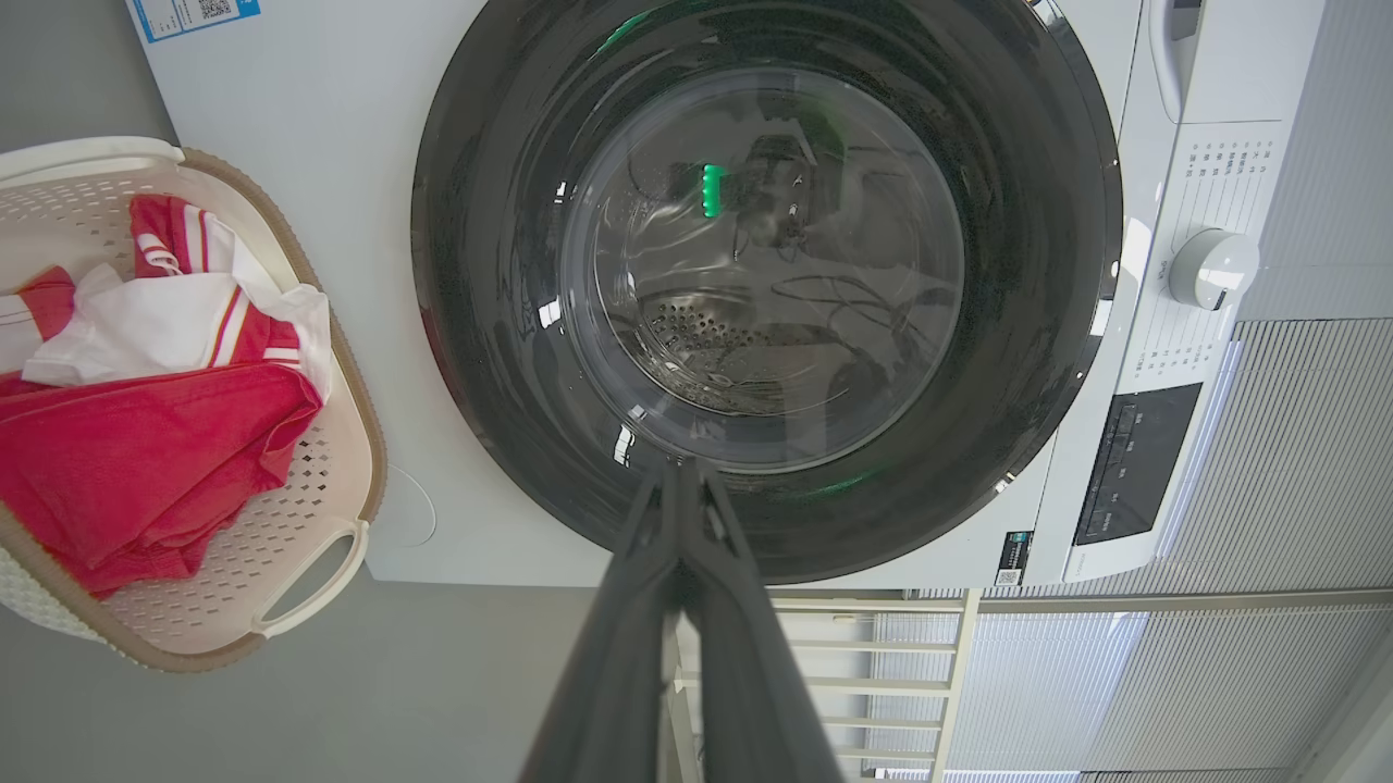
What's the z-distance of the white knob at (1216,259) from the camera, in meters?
Depth: 0.309 m.
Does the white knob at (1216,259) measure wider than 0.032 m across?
Yep.
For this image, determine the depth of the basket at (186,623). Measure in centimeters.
Depth: 31.4 cm.
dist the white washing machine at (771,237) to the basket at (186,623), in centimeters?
Straight line: 45.7 cm.
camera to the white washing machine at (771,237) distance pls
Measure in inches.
The depth is 14.9 in.
